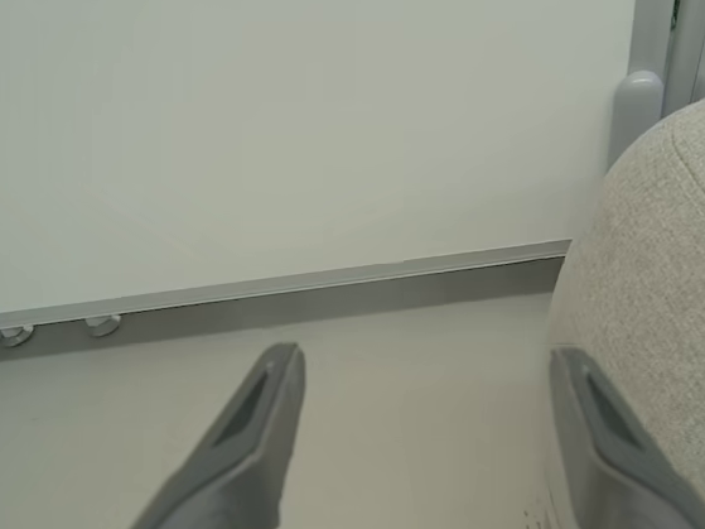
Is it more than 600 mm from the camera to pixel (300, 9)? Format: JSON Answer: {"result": false}
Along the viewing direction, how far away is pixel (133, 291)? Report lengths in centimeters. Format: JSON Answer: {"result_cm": 61.7}
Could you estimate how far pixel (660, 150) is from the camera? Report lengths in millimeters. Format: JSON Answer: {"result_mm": 238}
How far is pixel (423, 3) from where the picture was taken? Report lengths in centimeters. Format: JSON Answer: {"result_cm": 45.9}
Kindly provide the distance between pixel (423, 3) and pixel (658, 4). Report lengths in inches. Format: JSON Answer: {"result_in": 7.0}
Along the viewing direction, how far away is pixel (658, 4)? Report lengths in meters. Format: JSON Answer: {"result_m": 0.456}
